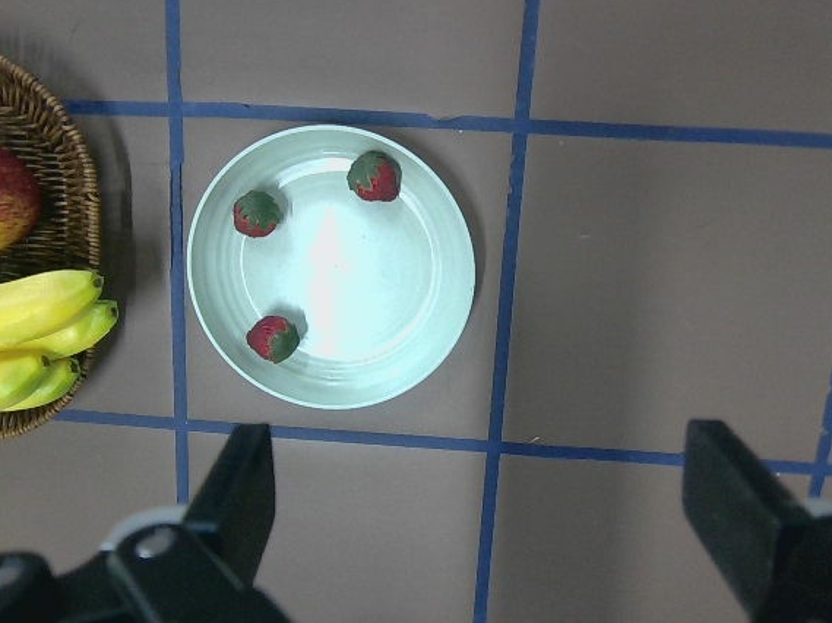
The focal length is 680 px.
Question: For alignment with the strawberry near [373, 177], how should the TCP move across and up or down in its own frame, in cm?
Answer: Shift 5.4 cm left and 3.8 cm up.

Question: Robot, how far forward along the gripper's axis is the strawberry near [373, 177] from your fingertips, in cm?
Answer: Looks like 29.9 cm.

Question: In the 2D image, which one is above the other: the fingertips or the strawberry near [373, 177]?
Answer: The strawberry near [373, 177] appears above the fingertips in the 2D image.

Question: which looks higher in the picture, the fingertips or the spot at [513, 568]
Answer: The fingertips are higher in the picture.

